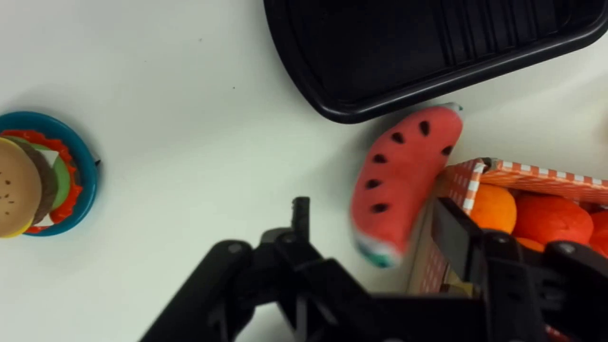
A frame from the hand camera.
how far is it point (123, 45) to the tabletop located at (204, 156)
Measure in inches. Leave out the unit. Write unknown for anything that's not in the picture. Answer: 4
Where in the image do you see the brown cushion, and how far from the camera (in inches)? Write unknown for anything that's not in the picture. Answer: unknown
